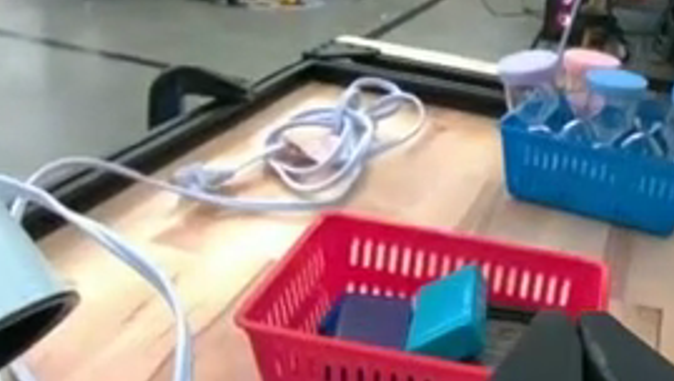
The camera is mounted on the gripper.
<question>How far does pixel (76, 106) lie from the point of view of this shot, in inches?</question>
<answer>118.6 inches</answer>
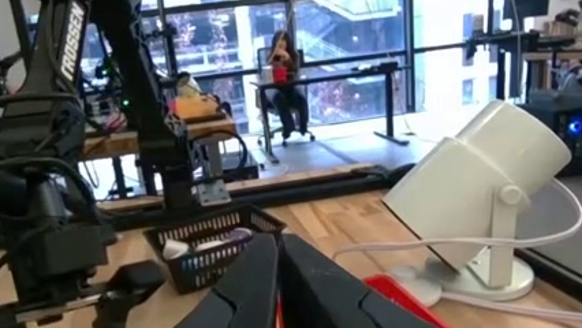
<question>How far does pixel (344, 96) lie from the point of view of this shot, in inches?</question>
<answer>179.6 inches</answer>
